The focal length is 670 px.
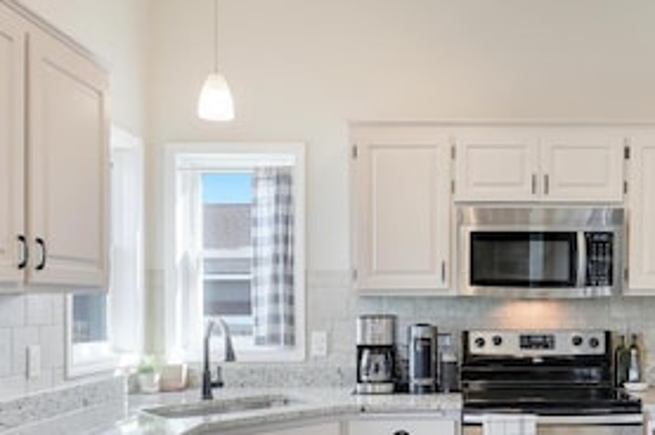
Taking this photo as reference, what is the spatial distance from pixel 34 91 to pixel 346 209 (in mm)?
1677

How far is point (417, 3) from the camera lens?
360 centimetres

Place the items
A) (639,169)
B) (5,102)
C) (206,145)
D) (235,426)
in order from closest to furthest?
(5,102) → (235,426) → (639,169) → (206,145)

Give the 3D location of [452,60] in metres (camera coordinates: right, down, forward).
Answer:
(0.67, -0.80, 3.55)

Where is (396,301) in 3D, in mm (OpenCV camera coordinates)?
(370, 442, 3475)

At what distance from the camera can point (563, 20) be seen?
3470 millimetres

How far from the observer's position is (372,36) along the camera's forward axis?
3623 millimetres

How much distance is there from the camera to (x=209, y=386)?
315cm

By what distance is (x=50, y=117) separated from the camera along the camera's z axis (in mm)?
2299

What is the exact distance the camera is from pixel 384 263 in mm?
3199

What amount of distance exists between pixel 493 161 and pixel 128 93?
176 centimetres

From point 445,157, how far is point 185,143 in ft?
4.44

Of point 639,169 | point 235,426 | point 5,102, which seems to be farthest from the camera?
point 639,169

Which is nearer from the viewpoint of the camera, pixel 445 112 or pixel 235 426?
pixel 235 426

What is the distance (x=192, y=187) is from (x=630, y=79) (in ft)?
7.69

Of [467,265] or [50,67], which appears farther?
[467,265]

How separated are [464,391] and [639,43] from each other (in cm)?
201

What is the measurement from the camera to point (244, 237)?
368 cm

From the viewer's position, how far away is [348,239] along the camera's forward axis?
355cm

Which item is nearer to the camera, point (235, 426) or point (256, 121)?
point (235, 426)

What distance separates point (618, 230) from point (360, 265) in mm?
1231

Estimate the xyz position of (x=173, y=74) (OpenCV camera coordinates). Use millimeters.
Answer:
(-735, -701, 3751)

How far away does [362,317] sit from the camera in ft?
11.0
